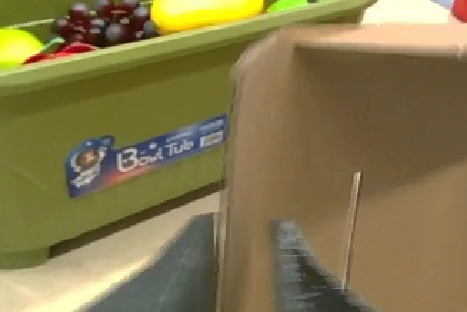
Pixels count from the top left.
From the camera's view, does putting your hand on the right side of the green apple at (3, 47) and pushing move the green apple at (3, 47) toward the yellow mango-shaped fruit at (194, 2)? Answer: no
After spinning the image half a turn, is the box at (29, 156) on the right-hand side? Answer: yes
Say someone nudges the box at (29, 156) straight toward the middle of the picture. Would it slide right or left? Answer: right
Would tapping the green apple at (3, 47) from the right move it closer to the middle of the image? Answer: no
